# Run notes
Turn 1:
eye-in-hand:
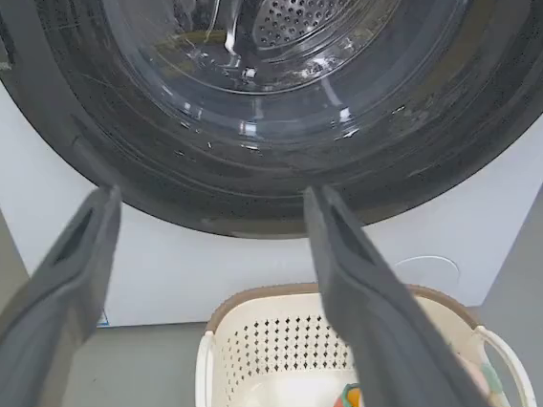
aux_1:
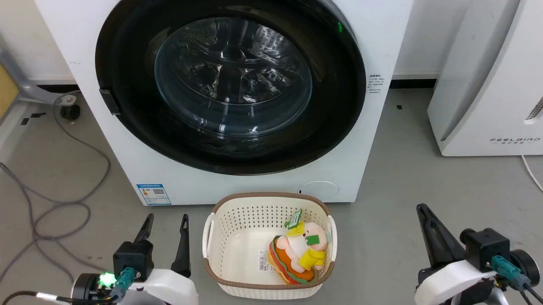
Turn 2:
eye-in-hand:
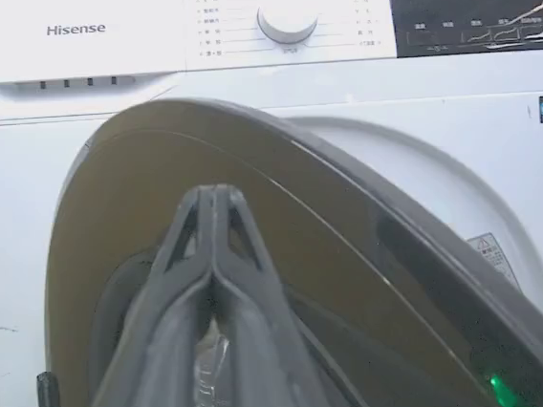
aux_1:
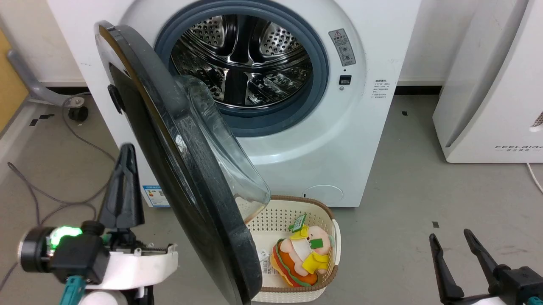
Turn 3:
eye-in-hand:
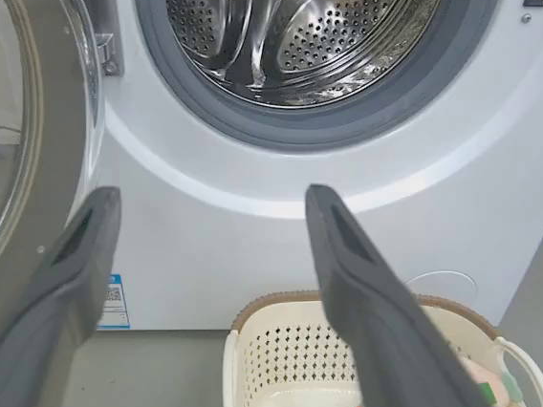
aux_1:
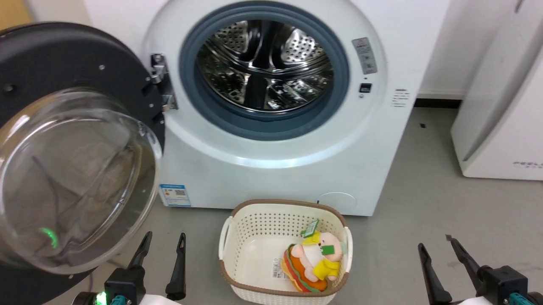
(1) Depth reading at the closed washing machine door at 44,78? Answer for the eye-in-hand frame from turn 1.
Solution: 369 mm
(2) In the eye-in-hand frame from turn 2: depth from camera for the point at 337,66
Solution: 438 mm
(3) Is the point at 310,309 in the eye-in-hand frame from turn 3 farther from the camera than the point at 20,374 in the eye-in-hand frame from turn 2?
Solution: Yes
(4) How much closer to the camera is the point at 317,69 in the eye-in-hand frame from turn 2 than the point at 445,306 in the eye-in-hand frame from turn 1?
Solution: 112 mm
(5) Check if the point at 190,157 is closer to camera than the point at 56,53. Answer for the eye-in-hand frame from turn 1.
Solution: No
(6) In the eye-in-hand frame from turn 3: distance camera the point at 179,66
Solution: 454 mm
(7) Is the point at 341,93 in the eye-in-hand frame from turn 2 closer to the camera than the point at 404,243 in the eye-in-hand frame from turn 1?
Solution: Yes
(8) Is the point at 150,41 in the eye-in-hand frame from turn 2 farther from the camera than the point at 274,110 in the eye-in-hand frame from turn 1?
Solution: No
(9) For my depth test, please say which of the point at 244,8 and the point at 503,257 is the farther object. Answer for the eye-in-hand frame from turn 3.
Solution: The point at 244,8
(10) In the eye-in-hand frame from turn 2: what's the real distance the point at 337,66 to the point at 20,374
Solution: 418 mm
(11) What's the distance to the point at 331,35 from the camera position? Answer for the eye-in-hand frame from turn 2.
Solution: 435 mm
